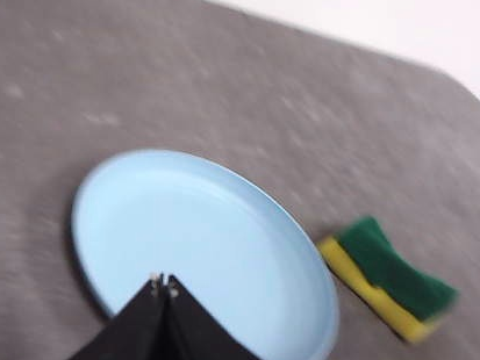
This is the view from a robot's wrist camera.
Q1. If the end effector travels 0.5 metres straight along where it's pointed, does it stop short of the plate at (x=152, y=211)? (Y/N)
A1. N

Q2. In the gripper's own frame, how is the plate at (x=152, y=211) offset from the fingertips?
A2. 0.008 metres to the left, 0.088 metres down, 0.258 metres forward

